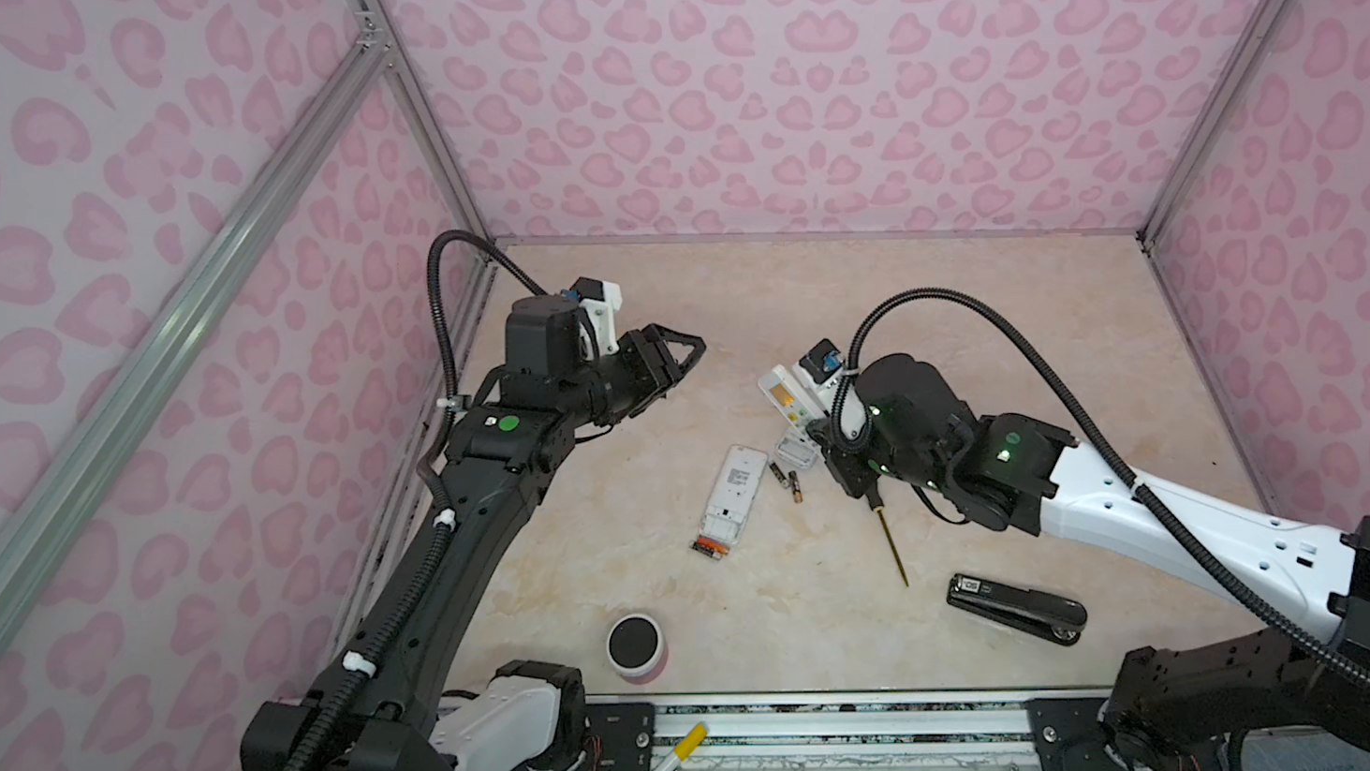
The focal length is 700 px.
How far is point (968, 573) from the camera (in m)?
0.863
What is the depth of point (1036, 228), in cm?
127.1
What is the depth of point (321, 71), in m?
0.850
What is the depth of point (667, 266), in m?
1.199
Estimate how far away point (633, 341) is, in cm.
68.1
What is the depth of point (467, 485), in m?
0.512
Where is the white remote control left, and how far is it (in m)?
(739, 479), 0.927 m
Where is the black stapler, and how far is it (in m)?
(1058, 619), 0.794 m
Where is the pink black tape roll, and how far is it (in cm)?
(636, 646), 76.6 cm
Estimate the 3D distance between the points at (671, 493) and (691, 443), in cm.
7.7
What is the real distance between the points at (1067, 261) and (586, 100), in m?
0.833
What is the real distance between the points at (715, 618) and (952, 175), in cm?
77.2
